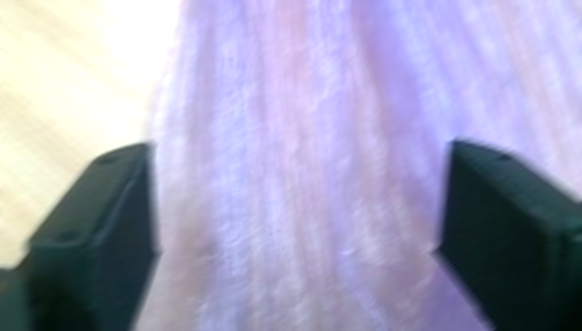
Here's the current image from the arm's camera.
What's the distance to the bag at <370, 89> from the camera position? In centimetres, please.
The z-distance from the camera to the bag at <370, 89> is 14.3 cm.
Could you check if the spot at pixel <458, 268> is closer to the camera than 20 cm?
yes
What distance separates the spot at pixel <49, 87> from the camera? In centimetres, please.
The image puts the spot at pixel <49, 87> at a depth of 12.4 cm.
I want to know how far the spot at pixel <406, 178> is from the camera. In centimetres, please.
Looking through the camera, the spot at pixel <406, 178> is about 13.7 cm away.
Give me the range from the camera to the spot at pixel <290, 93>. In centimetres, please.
From the viewpoint of this photo, the spot at pixel <290, 93> is 13.7 cm away.
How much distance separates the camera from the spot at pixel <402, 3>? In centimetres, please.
Relative to the camera, the spot at pixel <402, 3> sits at a depth of 15.7 cm.
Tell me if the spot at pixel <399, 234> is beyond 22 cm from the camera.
no
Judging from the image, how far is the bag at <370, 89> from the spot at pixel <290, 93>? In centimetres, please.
In the real scene, the bag at <370, 89> and the spot at pixel <290, 93> are separated by 2.2 cm, point to point.
